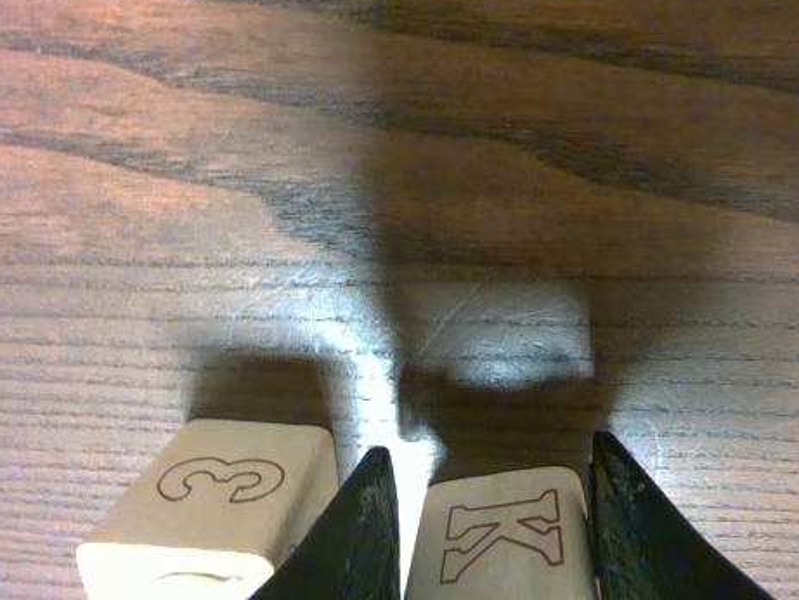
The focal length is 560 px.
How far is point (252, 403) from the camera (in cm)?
10.6
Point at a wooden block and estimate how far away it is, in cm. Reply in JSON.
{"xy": [501, 547], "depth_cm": 8.3}
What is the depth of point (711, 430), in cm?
10.2
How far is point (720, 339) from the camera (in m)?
0.10
